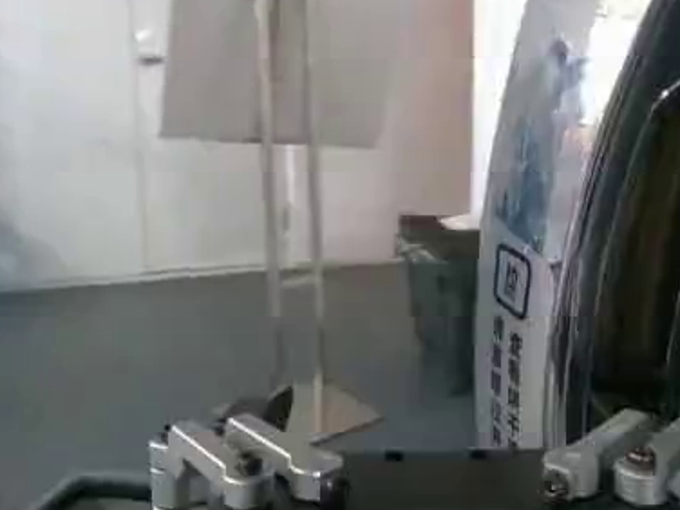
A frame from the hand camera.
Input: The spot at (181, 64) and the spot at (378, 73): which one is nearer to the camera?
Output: the spot at (181, 64)
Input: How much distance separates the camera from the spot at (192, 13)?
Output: 1.21 m
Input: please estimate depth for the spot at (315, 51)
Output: 1.37 m
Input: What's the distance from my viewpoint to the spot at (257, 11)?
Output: 1.27 m
